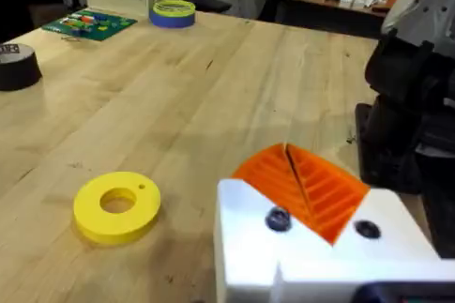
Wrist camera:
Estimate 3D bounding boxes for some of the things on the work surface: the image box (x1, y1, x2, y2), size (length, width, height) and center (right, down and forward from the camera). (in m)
- yellow ring: [73, 172, 160, 244], [0.084, 0.084, 0.016], [-0.114, 0.060, 0.353] m

